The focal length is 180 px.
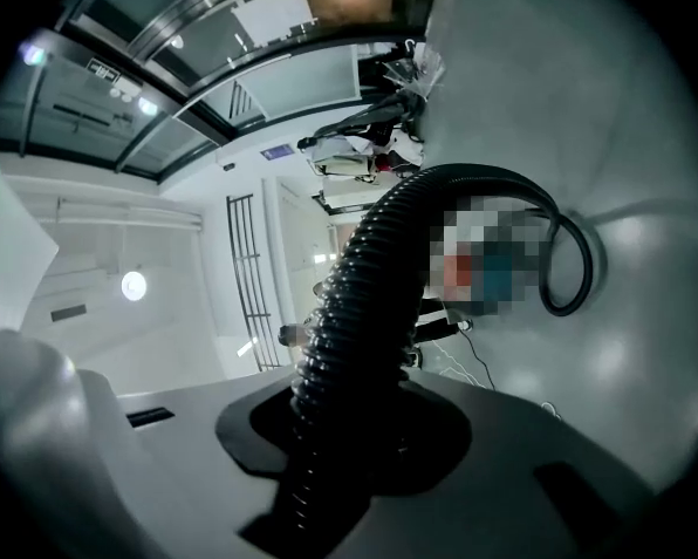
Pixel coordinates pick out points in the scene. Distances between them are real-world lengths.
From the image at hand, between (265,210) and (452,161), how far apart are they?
10.366 feet

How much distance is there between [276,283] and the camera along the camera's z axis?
130.84 inches

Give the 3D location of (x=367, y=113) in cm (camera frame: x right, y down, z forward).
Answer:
(21.4, -190.0, 156.3)

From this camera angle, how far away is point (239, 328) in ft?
12.628

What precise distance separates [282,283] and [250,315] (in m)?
1.307

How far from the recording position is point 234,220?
3427 millimetres

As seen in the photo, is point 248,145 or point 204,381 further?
point 204,381

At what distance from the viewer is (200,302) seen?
3.723 metres

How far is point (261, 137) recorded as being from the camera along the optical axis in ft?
6.349

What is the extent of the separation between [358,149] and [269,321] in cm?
364.5

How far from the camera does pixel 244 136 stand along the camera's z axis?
6.361 ft

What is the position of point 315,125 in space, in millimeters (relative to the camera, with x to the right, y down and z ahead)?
(-436, -2031, 1873)

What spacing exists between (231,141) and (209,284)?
3349mm

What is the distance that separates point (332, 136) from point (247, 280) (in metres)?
3.254

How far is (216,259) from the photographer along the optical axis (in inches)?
143.12

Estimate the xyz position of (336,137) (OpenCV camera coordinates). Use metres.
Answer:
(-0.150, -1.785, 1.864)

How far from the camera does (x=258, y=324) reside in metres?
3.733

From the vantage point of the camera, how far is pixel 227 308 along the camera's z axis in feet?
12.442

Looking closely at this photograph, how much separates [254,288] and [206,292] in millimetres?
1589
